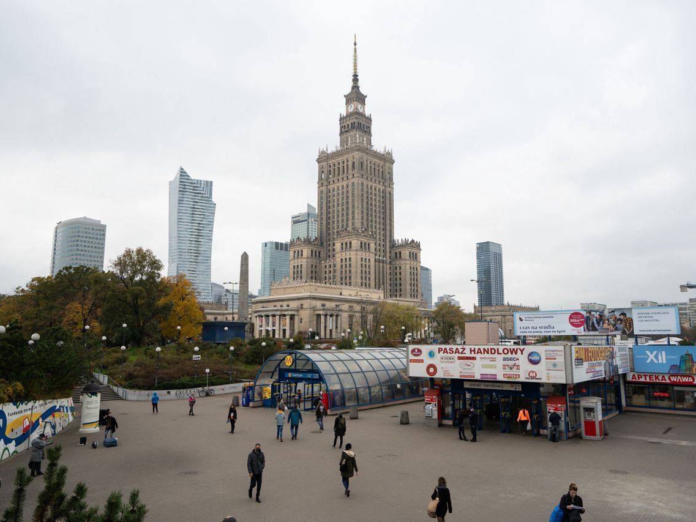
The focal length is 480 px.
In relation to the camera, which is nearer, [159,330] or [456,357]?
[456,357]

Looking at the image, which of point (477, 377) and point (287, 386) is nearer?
point (477, 377)

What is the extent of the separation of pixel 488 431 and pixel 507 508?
40.4 feet

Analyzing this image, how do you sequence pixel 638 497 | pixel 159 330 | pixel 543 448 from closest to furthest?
1. pixel 638 497
2. pixel 543 448
3. pixel 159 330

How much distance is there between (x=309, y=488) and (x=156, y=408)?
21315mm

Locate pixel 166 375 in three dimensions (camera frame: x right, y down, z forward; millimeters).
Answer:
(-17048, 10758, 45052)

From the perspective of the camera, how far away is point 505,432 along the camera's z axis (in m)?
24.8

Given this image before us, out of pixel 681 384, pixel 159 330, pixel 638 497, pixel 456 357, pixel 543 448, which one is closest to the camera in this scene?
pixel 638 497

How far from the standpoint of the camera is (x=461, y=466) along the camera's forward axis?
59.4 ft

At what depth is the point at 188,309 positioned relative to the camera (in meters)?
74.7

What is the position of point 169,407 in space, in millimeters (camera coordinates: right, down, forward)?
(-13210, 10877, 35504)

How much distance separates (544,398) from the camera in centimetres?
2459

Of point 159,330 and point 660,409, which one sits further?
point 159,330

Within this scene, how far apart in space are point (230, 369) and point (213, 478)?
34293 millimetres

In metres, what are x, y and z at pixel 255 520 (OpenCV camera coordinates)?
(-2.47, 6.94, 12.80)

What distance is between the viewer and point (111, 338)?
208 ft

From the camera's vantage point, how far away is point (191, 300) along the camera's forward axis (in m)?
76.5

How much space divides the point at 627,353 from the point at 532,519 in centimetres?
2274

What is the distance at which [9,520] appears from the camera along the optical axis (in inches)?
254

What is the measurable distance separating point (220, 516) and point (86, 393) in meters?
15.7

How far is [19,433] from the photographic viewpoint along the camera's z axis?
67.9 ft

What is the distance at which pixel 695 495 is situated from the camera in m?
14.5

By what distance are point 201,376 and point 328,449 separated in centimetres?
2945
